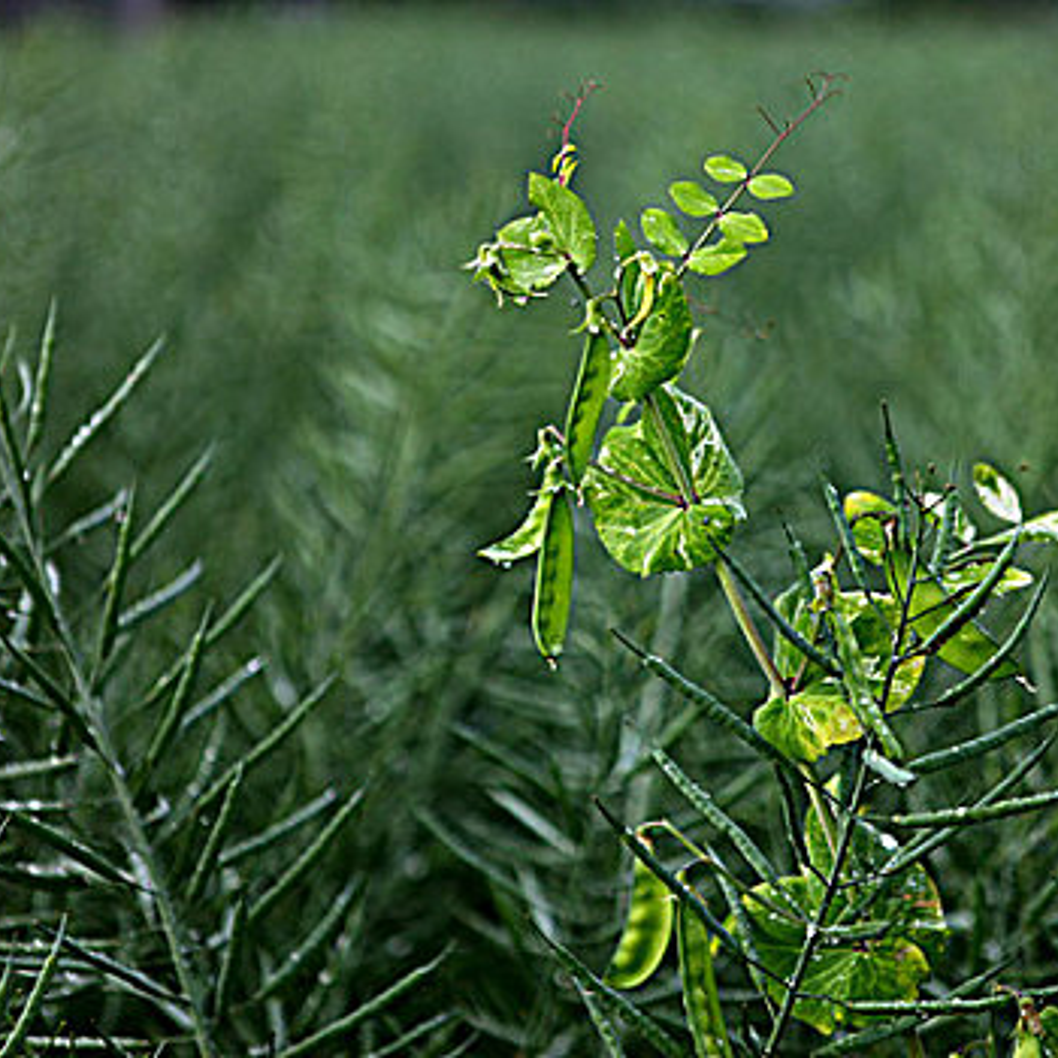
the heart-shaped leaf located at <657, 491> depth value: 67.7 centimetres
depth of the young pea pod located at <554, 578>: 67.3 centimetres
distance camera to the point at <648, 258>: 68.0 centimetres
